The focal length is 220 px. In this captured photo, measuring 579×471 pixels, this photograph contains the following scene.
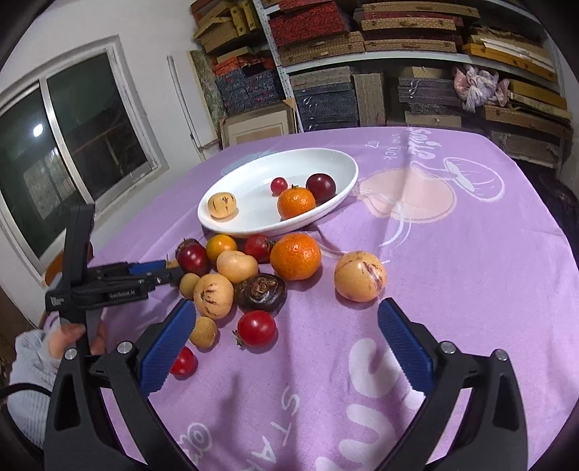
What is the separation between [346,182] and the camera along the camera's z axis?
0.301m

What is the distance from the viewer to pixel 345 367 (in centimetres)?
14.2

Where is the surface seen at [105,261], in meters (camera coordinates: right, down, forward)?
(-0.422, 0.055, 0.391)

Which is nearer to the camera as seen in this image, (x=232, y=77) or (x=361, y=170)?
(x=361, y=170)

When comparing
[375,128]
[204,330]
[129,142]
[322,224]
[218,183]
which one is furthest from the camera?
[129,142]

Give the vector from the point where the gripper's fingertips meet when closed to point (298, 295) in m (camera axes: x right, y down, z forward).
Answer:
(0.010, 0.018, 0.077)

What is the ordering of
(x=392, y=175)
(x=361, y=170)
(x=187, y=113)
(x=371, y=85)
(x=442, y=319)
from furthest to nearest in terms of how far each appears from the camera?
(x=187, y=113) → (x=371, y=85) → (x=361, y=170) → (x=392, y=175) → (x=442, y=319)

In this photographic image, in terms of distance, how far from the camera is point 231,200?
0.324 meters

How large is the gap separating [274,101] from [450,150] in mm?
1359

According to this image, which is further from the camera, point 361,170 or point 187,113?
point 187,113

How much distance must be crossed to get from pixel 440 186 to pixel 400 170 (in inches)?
3.27

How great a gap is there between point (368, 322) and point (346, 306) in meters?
0.026

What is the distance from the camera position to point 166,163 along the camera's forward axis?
1.337 meters

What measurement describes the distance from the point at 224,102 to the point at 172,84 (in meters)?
0.483

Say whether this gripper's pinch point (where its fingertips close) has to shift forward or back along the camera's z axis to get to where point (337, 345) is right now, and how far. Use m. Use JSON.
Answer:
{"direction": "forward", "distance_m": 0.029}

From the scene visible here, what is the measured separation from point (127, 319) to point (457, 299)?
15.02 inches

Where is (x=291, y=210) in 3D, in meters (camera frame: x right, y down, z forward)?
(0.006, -0.033, 0.262)

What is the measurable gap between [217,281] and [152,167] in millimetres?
1542

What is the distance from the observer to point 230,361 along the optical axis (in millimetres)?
167

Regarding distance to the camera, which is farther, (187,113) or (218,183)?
(187,113)

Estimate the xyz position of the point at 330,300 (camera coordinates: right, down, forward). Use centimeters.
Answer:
(4.1, 5.6, 19.3)

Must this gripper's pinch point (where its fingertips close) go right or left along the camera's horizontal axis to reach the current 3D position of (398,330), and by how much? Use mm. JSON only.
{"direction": "right", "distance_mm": 48}

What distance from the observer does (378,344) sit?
0.476 ft

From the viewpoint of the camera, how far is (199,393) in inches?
5.73

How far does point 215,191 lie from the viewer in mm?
388

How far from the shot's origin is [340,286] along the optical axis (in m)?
0.180

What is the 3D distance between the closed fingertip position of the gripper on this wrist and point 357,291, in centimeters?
6.9
